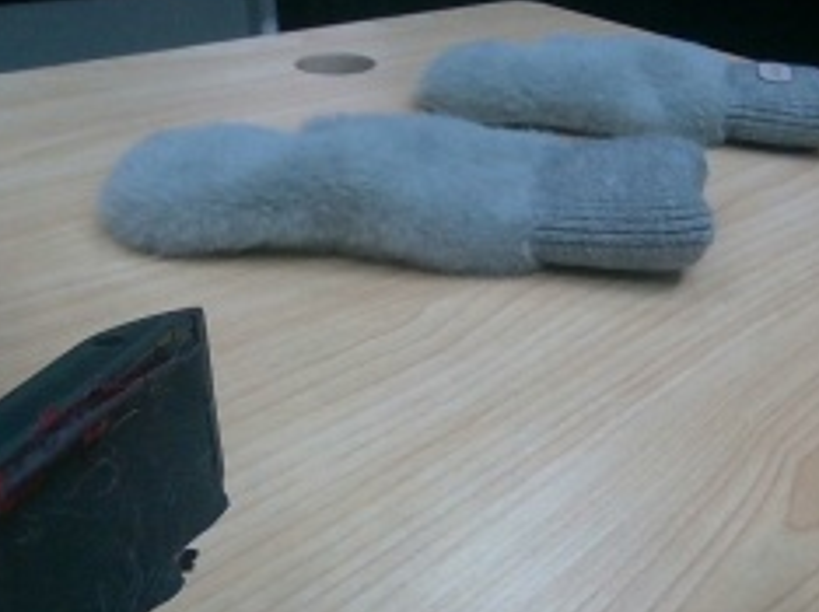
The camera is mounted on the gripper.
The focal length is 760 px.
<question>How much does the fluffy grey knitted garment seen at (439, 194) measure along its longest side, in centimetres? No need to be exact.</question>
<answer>21 cm.</answer>
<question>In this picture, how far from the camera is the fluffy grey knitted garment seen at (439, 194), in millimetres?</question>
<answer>264 mm.</answer>
